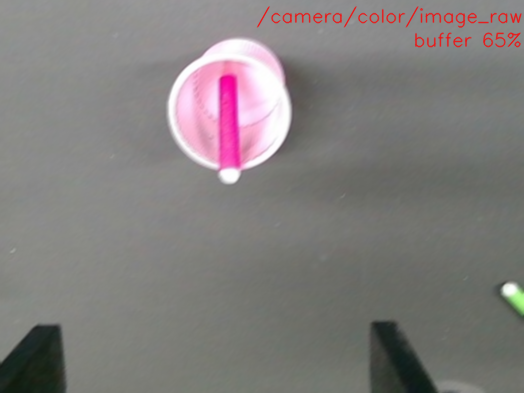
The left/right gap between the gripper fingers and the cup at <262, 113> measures 1.9 cm to the right.
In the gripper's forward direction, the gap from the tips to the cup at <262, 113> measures 32.4 cm.
